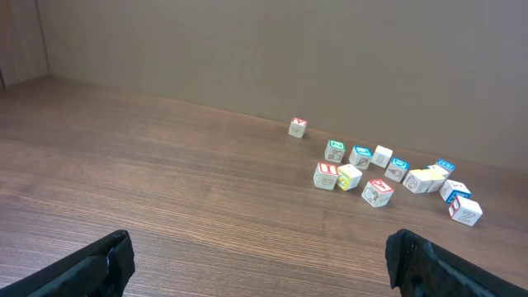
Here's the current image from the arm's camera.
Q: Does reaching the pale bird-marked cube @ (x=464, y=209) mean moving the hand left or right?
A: right
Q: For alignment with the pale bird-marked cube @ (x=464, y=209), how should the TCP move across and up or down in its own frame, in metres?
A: 0.31 metres to the right and 0.19 metres down
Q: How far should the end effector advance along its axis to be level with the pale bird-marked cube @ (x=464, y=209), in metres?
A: 0.26 metres
